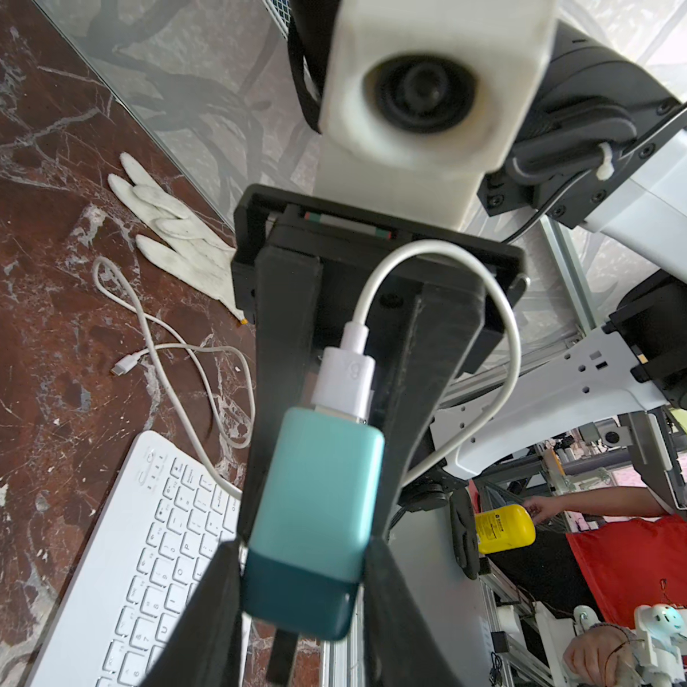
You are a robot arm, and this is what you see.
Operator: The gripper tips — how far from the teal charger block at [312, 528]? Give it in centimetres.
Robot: 1.5
